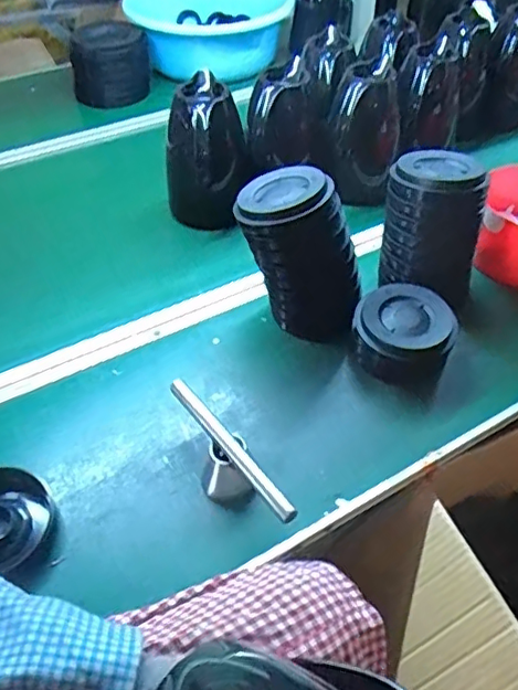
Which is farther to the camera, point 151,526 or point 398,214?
point 398,214

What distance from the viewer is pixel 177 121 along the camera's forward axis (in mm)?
942

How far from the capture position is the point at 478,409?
735 millimetres

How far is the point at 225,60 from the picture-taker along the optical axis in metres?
1.280

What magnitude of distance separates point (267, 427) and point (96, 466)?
197mm

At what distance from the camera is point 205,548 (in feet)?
2.011

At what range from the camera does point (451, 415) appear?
0.724 m

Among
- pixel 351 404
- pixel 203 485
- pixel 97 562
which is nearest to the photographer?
pixel 97 562

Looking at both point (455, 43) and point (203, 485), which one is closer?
point (203, 485)

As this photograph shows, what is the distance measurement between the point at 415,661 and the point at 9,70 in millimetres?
1683

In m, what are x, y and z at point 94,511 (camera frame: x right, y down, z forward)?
(-0.170, 0.173, 0.639)

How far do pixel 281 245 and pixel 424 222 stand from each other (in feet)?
0.659

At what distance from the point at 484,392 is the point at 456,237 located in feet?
0.671

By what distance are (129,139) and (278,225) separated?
0.519 metres

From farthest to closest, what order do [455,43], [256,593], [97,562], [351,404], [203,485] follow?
[455,43]
[351,404]
[203,485]
[97,562]
[256,593]

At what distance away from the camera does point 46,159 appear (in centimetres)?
105.8

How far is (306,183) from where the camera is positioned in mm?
732

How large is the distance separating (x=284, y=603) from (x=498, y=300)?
0.553 metres

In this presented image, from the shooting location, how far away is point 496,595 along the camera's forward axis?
607mm

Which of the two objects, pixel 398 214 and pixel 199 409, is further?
pixel 398 214

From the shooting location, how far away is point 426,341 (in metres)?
0.738

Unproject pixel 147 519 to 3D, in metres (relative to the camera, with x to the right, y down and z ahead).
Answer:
(-0.114, 0.179, 0.633)

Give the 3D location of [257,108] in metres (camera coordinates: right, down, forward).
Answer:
(-0.002, -0.353, 0.918)
